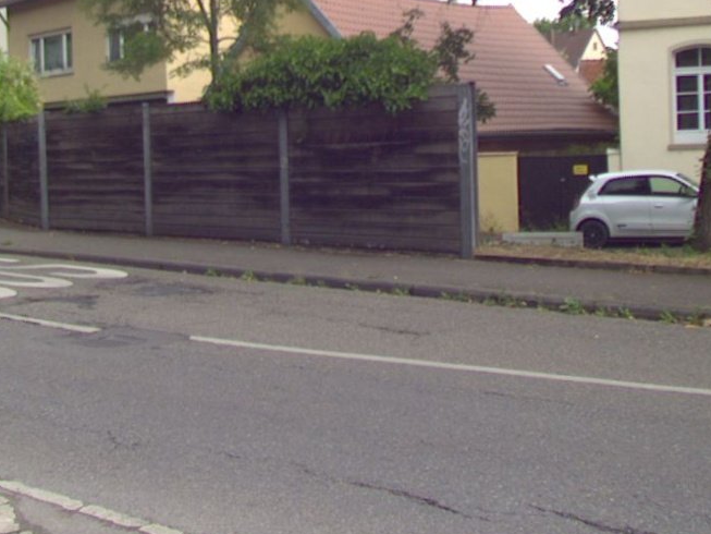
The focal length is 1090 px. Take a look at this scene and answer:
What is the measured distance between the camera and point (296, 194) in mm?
14938

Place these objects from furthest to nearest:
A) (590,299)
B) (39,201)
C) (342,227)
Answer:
1. (39,201)
2. (342,227)
3. (590,299)

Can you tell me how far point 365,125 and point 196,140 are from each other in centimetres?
335

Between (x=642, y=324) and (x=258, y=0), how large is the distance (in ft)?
32.1

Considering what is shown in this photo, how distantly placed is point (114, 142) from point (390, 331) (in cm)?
945

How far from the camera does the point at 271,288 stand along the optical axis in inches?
476

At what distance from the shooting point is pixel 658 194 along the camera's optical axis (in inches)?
892

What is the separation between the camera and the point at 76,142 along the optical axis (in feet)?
59.8

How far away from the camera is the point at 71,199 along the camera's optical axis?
18459 mm

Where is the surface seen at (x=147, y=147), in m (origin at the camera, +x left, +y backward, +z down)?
(3.33, -16.97, -1.83)

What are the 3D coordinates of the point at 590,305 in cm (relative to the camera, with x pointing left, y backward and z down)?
(-206, -996, 31)

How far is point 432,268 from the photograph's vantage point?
41.6 feet

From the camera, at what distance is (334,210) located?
14.5 meters

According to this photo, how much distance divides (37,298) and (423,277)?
168 inches

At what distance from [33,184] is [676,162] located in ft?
46.4

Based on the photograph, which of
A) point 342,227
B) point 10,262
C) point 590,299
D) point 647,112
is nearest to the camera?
point 590,299

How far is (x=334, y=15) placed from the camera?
2841 centimetres

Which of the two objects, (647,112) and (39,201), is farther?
(647,112)

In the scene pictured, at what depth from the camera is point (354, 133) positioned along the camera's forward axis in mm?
14218

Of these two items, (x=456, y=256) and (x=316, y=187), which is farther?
(x=316, y=187)

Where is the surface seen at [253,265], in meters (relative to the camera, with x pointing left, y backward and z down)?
(1.29, -13.43, -0.03)

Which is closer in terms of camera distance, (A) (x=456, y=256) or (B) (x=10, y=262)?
(A) (x=456, y=256)

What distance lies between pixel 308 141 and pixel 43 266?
408 cm
